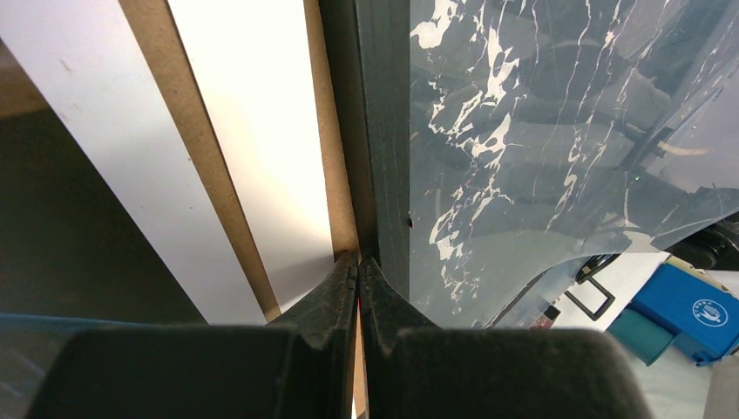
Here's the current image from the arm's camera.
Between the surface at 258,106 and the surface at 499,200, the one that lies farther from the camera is the surface at 499,200.
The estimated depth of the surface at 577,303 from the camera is 84.4 inches.
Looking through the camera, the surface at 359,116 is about 3.6 inches away.
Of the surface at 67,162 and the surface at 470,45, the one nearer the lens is the surface at 67,162.
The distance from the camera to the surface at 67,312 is 3.2 inches.
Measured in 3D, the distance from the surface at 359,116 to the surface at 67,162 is 2.4 inches.
